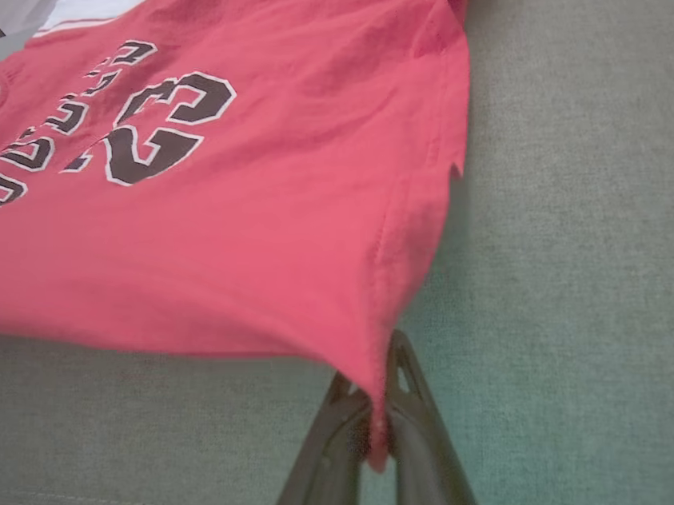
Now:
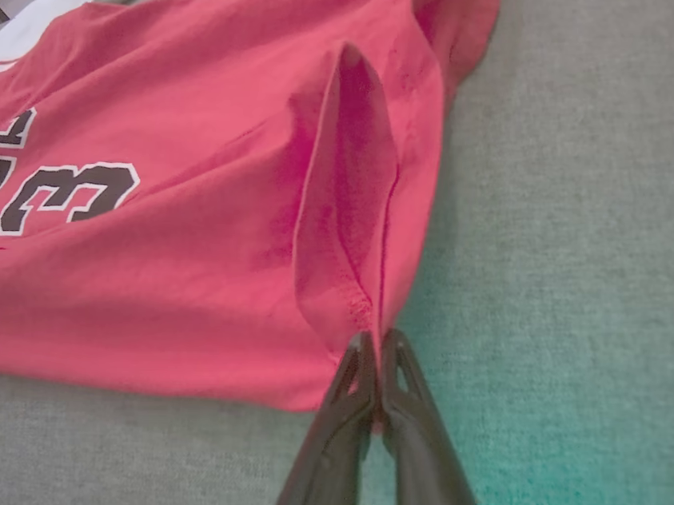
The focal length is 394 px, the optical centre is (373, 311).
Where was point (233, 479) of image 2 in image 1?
[223, 397]
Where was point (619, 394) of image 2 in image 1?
[485, 327]
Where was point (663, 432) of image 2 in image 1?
[511, 351]
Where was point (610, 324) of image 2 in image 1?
[482, 282]
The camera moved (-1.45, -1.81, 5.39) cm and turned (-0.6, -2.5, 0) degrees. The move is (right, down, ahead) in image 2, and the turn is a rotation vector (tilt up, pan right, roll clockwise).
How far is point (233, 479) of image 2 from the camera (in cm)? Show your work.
In image 1: (223, 397)
Lens distortion: small
Corrected for the turn = (223, 397) rotated by (0.6, 2.5, 0) degrees = (243, 391)
Parallax in y = 391 - 479 = -88 px
Pixels from centre = 391 - 311 = 80 px
Depth = (focal length * move down - pixels from centre * move ahead) / parallax = (394 * (-1.81) - 80 * 5.39) / (-88) = (-713.14 - 431.2) / (-88) = -1144.34 / (-88) = 13.0 cm
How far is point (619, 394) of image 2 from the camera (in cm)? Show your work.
In image 1: (485, 327)
Lens distortion: small
Corrected for the turn = (485, 327) rotated by (0.6, 2.5, 0) degrees = (504, 323)
Parallax in x = 504 - 619 = -115 px
Pixels from centre = 504 - 373 = 131 px
Depth = (focal length * move right - pixels from centre * move ahead) / parallax = (394 * (-1.45) - 131 * 5.39) / (-115) = (-571.3 - 706.09) / (-115) = -1277.39 / (-115) = 11.1 cm
